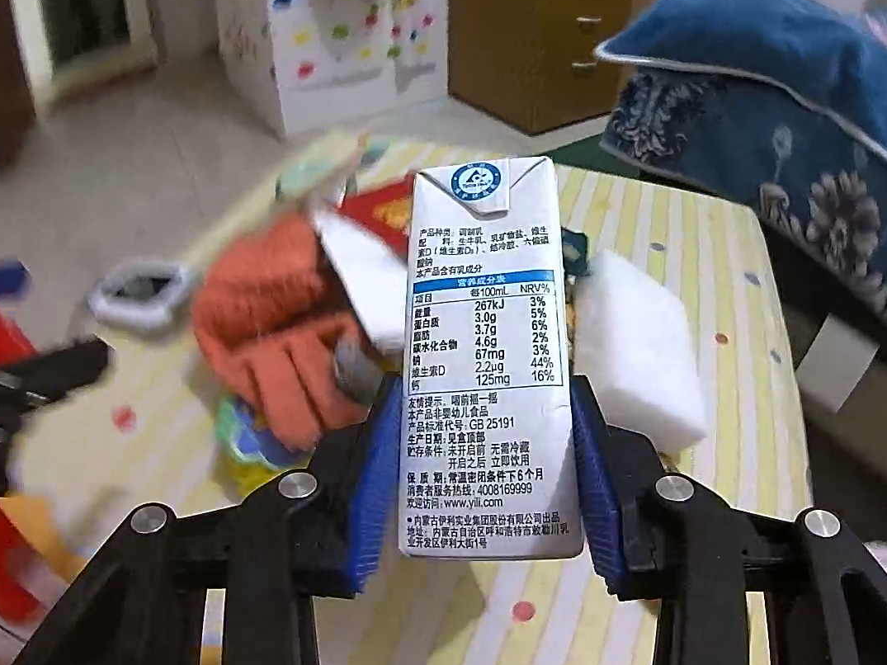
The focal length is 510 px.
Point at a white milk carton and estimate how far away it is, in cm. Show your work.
Pixel: (486, 332)
Edge pixels: (404, 362), (569, 357)
Size in the image = sqrt((569 - 404)**2 + (362 - 357)**2) = 165 px
Real size ~ 3.9 cm
Distance = focal length * real size / size in the image = 510 * 3.9 / 165 = 12.1 cm
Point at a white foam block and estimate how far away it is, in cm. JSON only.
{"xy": [637, 356], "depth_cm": 22.8}
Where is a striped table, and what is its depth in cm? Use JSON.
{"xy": [603, 646], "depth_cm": 16.3}
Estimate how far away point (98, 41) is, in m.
2.74
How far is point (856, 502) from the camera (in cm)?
58.4
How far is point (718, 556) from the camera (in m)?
0.06
